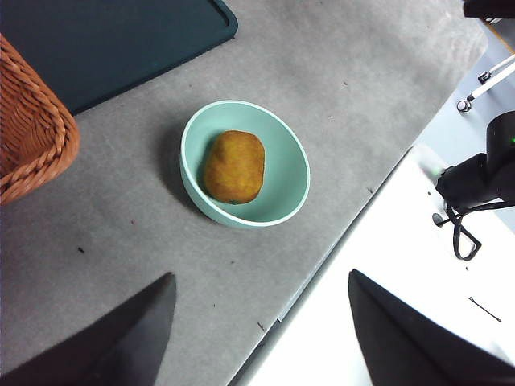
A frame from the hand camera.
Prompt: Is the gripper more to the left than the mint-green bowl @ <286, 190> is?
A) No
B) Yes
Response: B

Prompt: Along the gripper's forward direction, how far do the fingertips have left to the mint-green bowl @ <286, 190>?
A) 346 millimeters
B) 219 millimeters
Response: B

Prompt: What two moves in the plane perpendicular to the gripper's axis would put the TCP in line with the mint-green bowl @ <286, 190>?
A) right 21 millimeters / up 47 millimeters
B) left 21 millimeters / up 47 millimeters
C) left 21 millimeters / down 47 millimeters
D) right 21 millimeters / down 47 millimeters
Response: D

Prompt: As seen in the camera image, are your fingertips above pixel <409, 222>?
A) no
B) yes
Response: A

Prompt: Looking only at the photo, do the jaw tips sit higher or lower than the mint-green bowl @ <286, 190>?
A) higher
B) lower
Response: B

